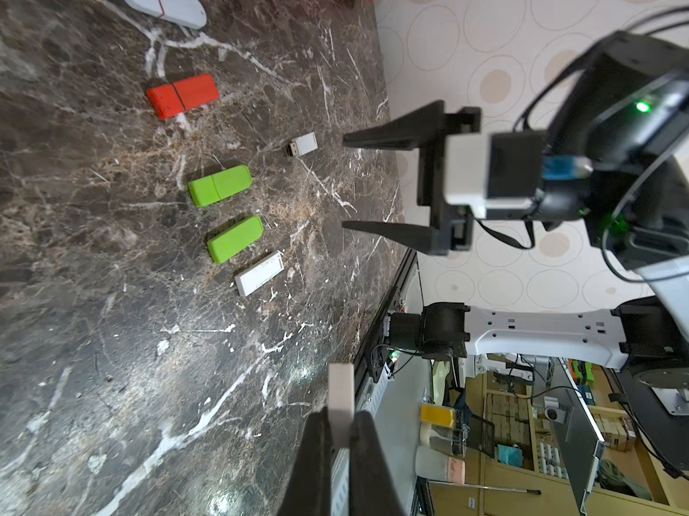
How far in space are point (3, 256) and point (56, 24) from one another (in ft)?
0.373

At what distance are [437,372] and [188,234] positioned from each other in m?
0.945

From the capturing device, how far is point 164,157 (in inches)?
7.80

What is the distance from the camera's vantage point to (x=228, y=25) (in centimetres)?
25.1

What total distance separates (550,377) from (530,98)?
0.724 meters

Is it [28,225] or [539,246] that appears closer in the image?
[28,225]

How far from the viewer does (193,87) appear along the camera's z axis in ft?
0.690

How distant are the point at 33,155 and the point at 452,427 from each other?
89.1 centimetres

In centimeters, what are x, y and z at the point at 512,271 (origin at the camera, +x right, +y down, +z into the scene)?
(41.9, 3.2, 75.2)

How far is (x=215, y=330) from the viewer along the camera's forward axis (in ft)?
0.761

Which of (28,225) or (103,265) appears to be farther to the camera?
(103,265)

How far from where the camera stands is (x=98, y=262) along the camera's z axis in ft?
0.534

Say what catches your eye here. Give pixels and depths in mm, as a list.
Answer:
- small white cap [341, 388]: 91 mm

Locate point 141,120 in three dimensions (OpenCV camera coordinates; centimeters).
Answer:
(-12.9, -8.2, 18.6)

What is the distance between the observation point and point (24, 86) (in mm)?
138

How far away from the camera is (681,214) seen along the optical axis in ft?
0.726

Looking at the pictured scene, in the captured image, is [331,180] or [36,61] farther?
[331,180]

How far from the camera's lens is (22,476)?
133mm
